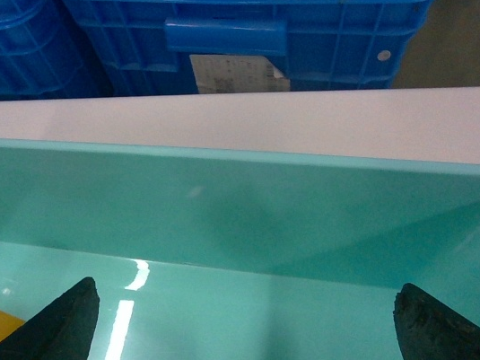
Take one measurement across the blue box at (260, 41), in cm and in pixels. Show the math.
Actual size ≈ 28.7 cm
Edges: (91, 41), (407, 41)
Size in the image = 407 - 91 = 316 px
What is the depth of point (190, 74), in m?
0.366
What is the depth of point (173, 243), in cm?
20.2
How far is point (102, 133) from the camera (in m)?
0.298
